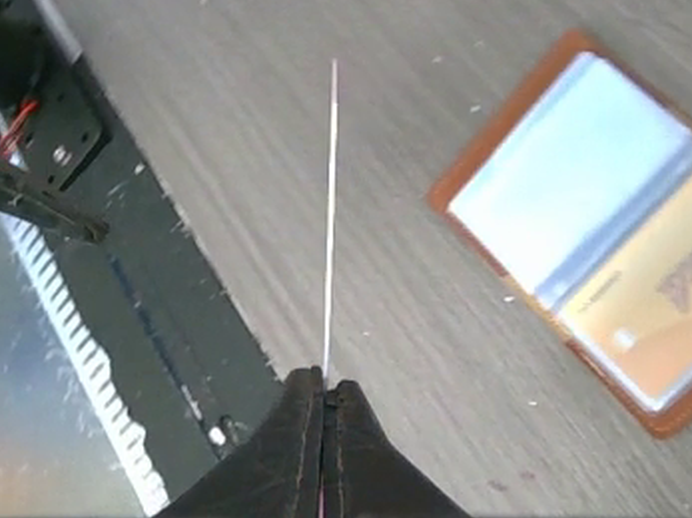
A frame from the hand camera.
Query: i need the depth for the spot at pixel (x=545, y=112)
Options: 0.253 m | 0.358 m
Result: 0.358 m
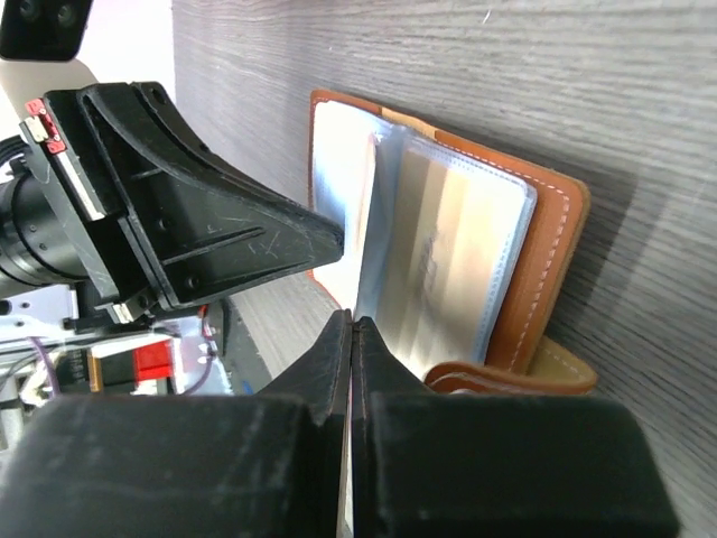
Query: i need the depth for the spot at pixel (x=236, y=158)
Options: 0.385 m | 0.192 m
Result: 0.385 m
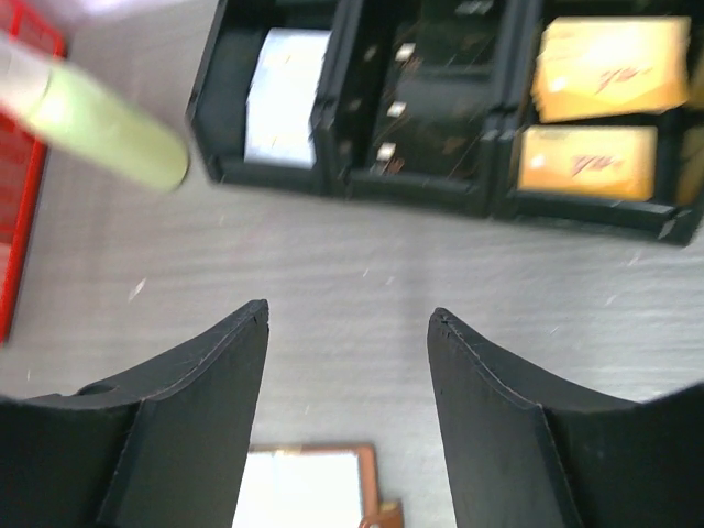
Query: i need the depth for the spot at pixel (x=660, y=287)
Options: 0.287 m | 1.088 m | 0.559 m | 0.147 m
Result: 0.287 m
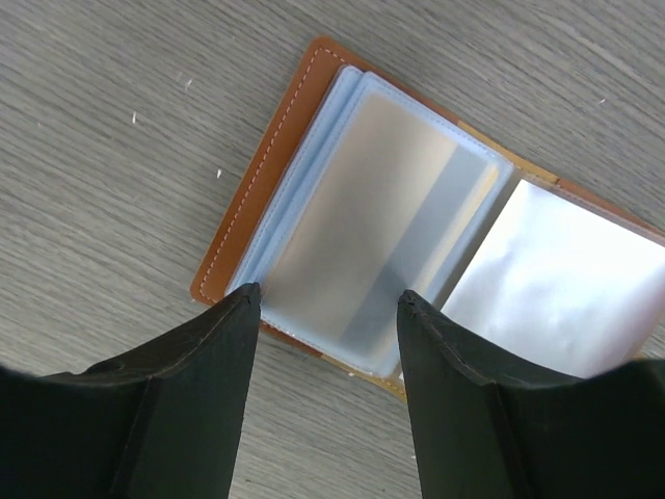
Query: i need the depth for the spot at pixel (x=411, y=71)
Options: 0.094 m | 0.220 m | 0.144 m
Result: 0.144 m
